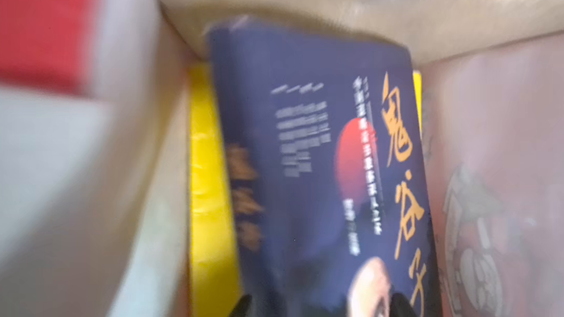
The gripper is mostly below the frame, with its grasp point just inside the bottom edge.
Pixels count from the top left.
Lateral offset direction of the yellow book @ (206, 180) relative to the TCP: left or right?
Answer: left
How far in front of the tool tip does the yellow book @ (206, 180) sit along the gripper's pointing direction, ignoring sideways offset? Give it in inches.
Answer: 2.9 in
